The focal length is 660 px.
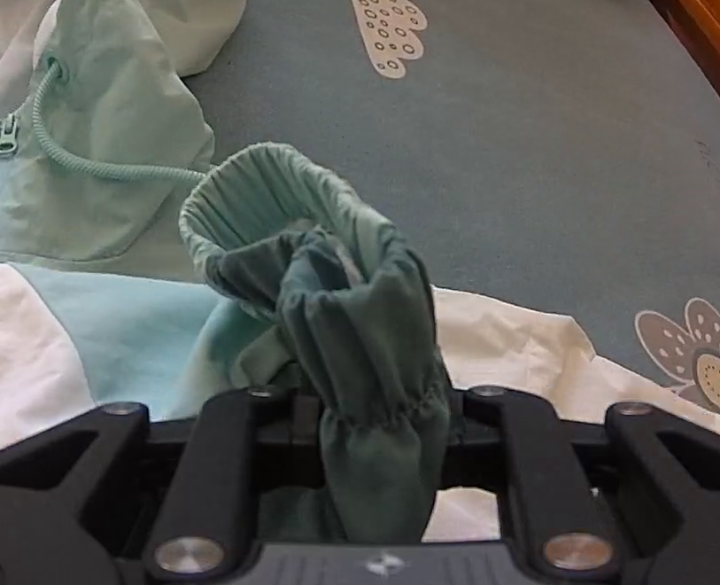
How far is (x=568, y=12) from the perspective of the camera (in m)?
0.641

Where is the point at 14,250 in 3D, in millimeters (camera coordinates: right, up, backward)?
(-133, 13, -230)

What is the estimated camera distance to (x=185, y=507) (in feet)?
0.235

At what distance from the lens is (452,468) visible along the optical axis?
0.104 meters

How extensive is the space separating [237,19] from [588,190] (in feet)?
0.915

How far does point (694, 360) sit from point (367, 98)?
29.0cm

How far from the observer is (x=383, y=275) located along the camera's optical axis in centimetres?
10.0

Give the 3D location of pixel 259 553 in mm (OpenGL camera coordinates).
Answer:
(-10, -27, -65)

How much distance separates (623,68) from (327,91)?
1.324ft

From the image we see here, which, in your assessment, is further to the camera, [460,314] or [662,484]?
[460,314]

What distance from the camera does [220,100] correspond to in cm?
34.2

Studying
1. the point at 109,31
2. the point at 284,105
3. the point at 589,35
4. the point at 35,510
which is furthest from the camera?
the point at 589,35

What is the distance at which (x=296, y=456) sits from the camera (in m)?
0.104

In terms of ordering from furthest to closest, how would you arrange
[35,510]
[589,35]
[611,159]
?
[589,35], [611,159], [35,510]

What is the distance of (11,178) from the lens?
245 millimetres

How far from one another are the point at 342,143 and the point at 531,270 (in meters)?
0.136

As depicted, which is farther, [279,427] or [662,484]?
[279,427]

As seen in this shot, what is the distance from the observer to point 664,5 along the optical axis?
0.815m

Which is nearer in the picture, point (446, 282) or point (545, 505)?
point (545, 505)

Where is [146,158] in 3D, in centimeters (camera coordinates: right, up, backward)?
(-8.6, 5.2, -25.1)

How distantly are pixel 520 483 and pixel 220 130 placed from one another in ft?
0.953

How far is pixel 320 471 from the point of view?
0.345ft

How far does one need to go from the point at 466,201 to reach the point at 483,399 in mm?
299
